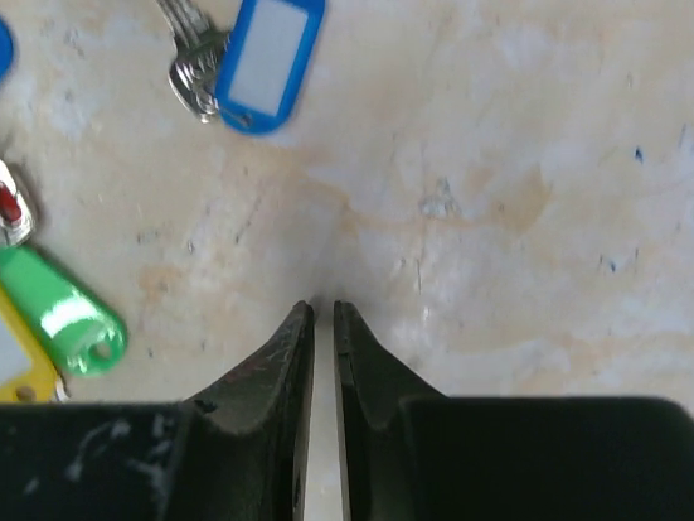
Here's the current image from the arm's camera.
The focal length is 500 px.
[request] Would a gripper nudging the green tag at [79, 333] straight to the image's vertical midline push it left or right?
[reply] right
[request] Picture this frame reflected across its vertical center line. On which side of the blue tag at [276, 30], right or left, does the green tag at [79, 333] land?
[reply] right
